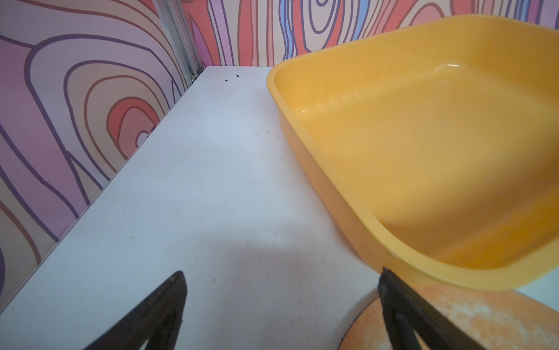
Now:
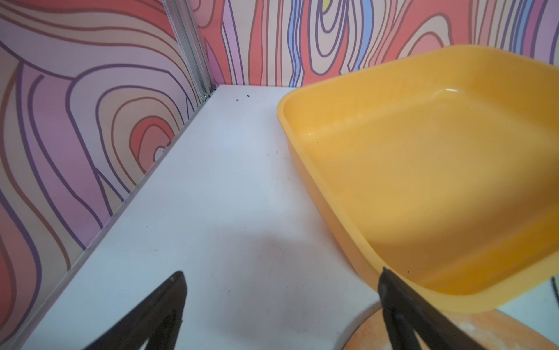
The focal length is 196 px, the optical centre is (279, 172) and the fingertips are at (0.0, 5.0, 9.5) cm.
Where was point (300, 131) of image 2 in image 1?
[294, 107]
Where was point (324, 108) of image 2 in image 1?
[320, 82]
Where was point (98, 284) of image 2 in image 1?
[68, 277]
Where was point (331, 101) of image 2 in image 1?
[327, 74]
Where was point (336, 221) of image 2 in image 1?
[340, 201]
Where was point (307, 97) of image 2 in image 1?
[302, 67]
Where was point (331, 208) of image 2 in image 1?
[334, 187]
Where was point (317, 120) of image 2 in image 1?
[312, 95]
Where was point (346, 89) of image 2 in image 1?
[344, 60]
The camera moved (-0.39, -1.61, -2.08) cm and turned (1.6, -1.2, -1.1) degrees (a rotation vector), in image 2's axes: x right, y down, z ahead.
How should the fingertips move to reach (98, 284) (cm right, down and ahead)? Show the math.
In image 1: (68, 277)
Lens distortion: small
Without the rotation = (68, 277) rotated by (-1.6, 1.2, 1.1) degrees = (72, 278)
Parallax in x = 72 − 98 = -26 px
Pixels from centre = 72 − 279 = -207 px
Depth = (focal length × move right − pixels from centre × move ahead) / parallax = (196 × (-0.39) − (-207) × (-2.08)) / (-26) = (-76.44 − 430.56) / (-26) = -507 / (-26) = 19.5 cm
Right of the camera ≈ -18.1 cm
Down from the camera ≈ 10.5 cm
Offset = (right, down, depth) − fingertips = (-18.1, 10.5, 19.5) − (0.0, 5.0, 9.5) = (-18.1, 5.5, 10.0) cm
If I closed now, would that point be between the fingertips? no
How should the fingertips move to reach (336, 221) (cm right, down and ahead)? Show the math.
In image 1: (340, 201)
Lens distortion: small, but non-square pixels can throw off triangulation
Depth by eye ≈ 14.2 cm
Right of the camera ≈ 4.1 cm
Down from the camera ≈ 3.3 cm
Offset = (right, down, depth) − fingertips = (4.1, 3.3, 14.2) − (0.0, 5.0, 9.5) = (4.1, -1.7, 4.7) cm
If I closed now, would that point be between the fingertips? no
